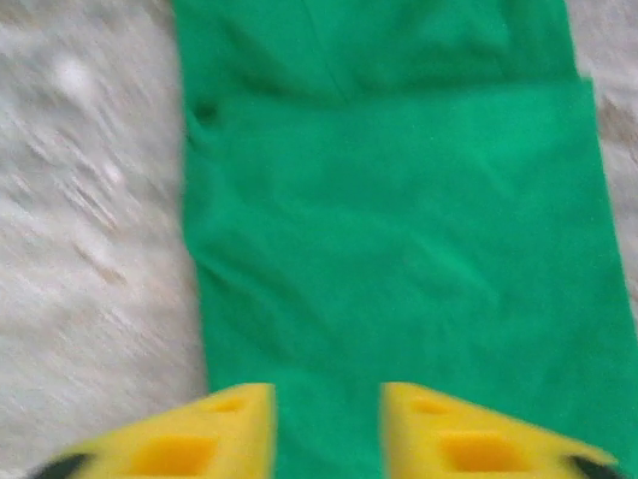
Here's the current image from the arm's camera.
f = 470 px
Q: Which of the spot at (131, 370) or the spot at (140, 437) is the shorter distance from the camera?
A: the spot at (140, 437)
B: the spot at (131, 370)
A: A
Q: What's the camera depth reading for the spot at (477, 128)?
A: 153 mm
B: 250 mm
A: B
Q: How far back from the lens is the spot at (312, 164)?
A: 821 mm
B: 346 mm
C: 225 mm
D: 533 mm
A: C
Q: What's the camera depth reading for the spot at (199, 67)?
A: 500 mm
B: 330 mm
C: 217 mm
D: 759 mm
A: C
Q: What's the as-the-crow-flies distance from the spot at (472, 382) to the spot at (140, 437)?
A: 114 mm
B: 199 mm
C: 65 mm
D: 348 mm
A: B
Q: How far does the spot at (477, 128) sit from the spot at (131, 370)?
A: 449 mm
B: 976 mm
C: 207 mm
A: C
Q: Determine the distance from the spot at (199, 67) to the spot at (312, 164).
A: 495 mm
B: 256 mm
C: 69 mm
D: 133 mm
A: C
Q: Find the distance between the spot at (472, 382) and the camera.
A: 330 mm
B: 463 mm
C: 649 mm
D: 235 mm
A: D
